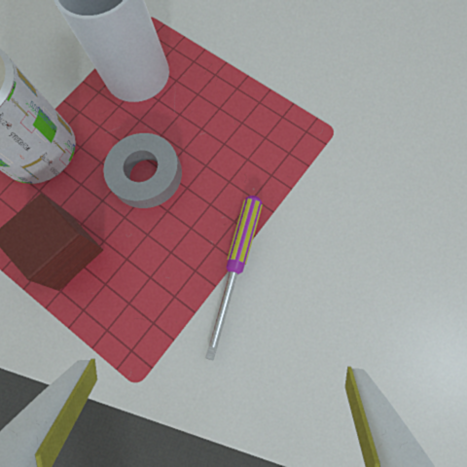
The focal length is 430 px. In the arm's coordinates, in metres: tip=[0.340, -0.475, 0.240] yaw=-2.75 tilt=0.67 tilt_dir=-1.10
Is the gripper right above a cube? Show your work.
Cube: pixel (47, 243)
Spot straight below the gripper: (256, 369)
Offset right in the picture ≈ -0.165 m
Offset up in the picture ≈ 0.090 m
Picture right, in the arm's axes = (cos(yaw), sin(yaw)) = (cos(-2.75), sin(-2.75)) = (-0.924, -0.382)
Picture up, in the arm's axes = (-sin(yaw), cos(yaw)) = (0.382, -0.924)
Move = offset right × picture right + offset up × picture up = -0.165 × (-0.924, -0.382) + 0.090 × (0.382, -0.924) = (0.187, -0.020) m
Target = tip + move = (0.340, -0.475) + (0.187, -0.020) = (0.527, -0.495) m
Distance to move = √(0.187² + (-0.020)²) = 0.188 m
Lined up (within 0.02 m)? 0.188 ≥ 0.02, so no
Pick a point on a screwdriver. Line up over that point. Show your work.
Screwdriver: pixel (235, 263)
Spot straight below the gripper: (256, 369)
Offset right in the picture ≈ -0.019 m
Offset up in the picture ≈ 0.086 m
Picture right, in the arm's axes = (cos(yaw), sin(yaw)) = (cos(-2.75), sin(-2.75)) = (-0.924, -0.382)
Picture up, in the arm's axes = (-sin(yaw), cos(yaw)) = (0.382, -0.924)
Move = offset right × picture right + offset up × picture up = -0.019 × (-0.924, -0.382) + 0.086 × (0.382, -0.924) = (0.050, -0.072) m
Target = tip + move = (0.340, -0.475) + (0.050, -0.072) = (0.390, -0.547) m
Distance to move = √(0.050² + (-0.072)²) = 0.088 m
Lined up before moving (within 0.02 m)? 0.088 ≥ 0.02, so no
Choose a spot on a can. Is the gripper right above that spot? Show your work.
Can: pixel (6, 116)
Spot straight below the gripper: (256, 369)
Offset right in the picture ≈ -0.189 m
Offset up in the picture ≈ 0.176 m
Picture right, in the arm's axes = (cos(yaw), sin(yaw)) = (cos(-2.75), sin(-2.75)) = (-0.924, -0.382)
Picture up, in the arm's axes = (-sin(yaw), cos(yaw)) = (0.382, -0.924)
Move = offset right × picture right + offset up × picture up = -0.189 × (-0.924, -0.382) + 0.176 × (0.382, -0.924) = (0.242, -0.090) m
Target = tip + move = (0.340, -0.475) + (0.242, -0.090) = (0.582, -0.565) m
Distance to move = √(0.242² + (-0.090)²) = 0.258 m
Lined up (within 0.02 m)? 0.258 ≥ 0.02, so no
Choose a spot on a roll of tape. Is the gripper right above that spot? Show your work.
Roll of tape: pixel (134, 155)
Spot straight below the gripper: (256, 369)
Offset right in the picture ≈ -0.118 m
Offset up in the picture ≈ 0.187 m
Picture right, in the arm's axes = (cos(yaw), sin(yaw)) = (cos(-2.75), sin(-2.75)) = (-0.924, -0.382)
Picture up, in the arm's axes = (-sin(yaw), cos(yaw)) = (0.382, -0.924)
Move = offset right × picture right + offset up × picture up = -0.118 × (-0.924, -0.382) + 0.187 × (0.382, -0.924) = (0.180, -0.128) m
Target = tip + move = (0.340, -0.475) + (0.180, -0.128) = (0.520, -0.603) m
Distance to move = √(0.180² + (-0.128)²) = 0.221 m
Lined up (within 0.02 m)? 0.221 ≥ 0.02, so no
